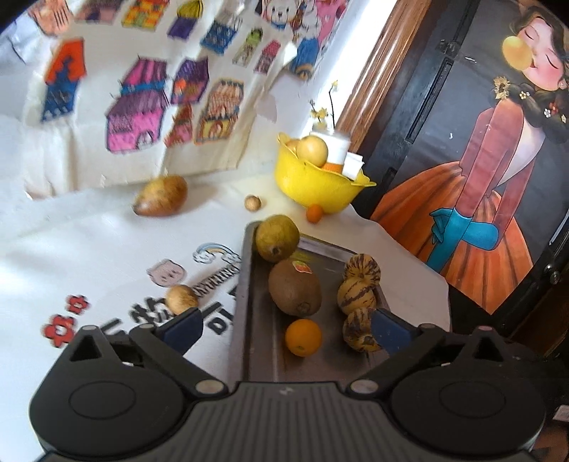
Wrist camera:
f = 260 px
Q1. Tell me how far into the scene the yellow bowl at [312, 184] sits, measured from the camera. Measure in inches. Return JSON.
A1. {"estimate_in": 18.0}

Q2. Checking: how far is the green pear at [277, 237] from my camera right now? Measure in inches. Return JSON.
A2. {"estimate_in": 11.9}

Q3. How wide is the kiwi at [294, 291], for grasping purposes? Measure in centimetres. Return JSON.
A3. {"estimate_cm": 4.9}

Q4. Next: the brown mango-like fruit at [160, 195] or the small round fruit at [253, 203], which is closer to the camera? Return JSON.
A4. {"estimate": "brown mango-like fruit"}

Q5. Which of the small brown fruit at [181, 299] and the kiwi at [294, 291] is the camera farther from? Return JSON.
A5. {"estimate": "kiwi"}

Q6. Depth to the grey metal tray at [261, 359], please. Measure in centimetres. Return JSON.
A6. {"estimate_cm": 21.3}

